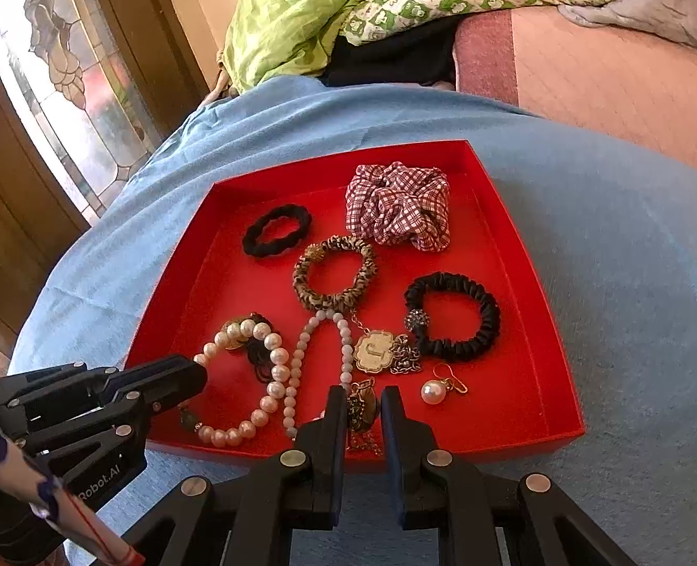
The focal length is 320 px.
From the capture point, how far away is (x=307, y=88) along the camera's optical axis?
48.1 cm

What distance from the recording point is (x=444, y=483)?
65mm

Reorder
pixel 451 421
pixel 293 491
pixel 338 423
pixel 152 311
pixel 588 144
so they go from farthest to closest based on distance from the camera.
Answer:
pixel 588 144 → pixel 152 311 → pixel 451 421 → pixel 338 423 → pixel 293 491

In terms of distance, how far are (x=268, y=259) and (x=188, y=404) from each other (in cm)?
11.9

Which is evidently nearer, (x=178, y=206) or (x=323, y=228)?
(x=323, y=228)

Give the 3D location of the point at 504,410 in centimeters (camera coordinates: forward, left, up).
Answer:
(13.1, -7.4, -5.9)

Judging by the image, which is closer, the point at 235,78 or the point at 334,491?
the point at 334,491

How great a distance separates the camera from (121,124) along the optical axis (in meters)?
0.70

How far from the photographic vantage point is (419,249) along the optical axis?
8.07 inches

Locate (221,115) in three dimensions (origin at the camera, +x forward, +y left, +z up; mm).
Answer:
(525, 241, 325)

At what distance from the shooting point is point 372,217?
213 mm

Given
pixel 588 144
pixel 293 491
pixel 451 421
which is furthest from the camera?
pixel 588 144

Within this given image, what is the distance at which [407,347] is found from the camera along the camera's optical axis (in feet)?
0.53

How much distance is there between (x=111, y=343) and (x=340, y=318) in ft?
0.69

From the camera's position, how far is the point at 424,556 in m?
0.10

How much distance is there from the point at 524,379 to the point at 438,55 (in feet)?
1.74

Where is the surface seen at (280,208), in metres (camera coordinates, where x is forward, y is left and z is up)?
(0.263, 0.057, 0.063)

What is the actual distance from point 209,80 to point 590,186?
114.6cm

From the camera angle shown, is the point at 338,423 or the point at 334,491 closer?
the point at 334,491

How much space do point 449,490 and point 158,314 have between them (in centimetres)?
20.8

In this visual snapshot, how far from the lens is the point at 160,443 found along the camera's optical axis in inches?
4.80

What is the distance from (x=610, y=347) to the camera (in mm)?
134

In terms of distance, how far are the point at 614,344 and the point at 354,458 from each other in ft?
0.51
